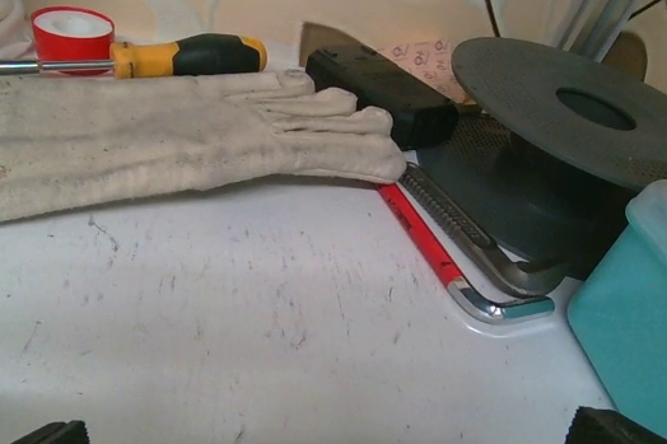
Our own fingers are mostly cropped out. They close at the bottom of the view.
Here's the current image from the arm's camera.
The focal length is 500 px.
How far away does the small screwdriver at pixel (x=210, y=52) sit from the point where this was shot?
12.8 inches.

What lateral offset separates the small screwdriver from the gripper's fingertips?
3.0 inches to the left.

vertical gripper-frame offset to the small screwdriver?
2.1 inches up.

